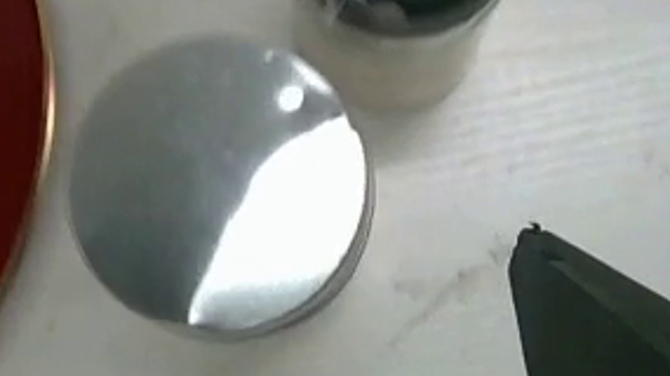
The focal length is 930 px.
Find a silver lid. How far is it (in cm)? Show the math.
Pixel: (222, 168)
Edge pixels: (79, 148), (366, 228)
Size in pixels = √((366 − 79)² + (228 − 148)²) = 298 px
True size ≈ 5.7 cm
Depth = focal length × true size ÷ size in pixels = 930 × 5.7 ÷ 298 = 17.8 cm
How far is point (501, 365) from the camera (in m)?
0.306
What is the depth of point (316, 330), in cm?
31.2
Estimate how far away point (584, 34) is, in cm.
32.7
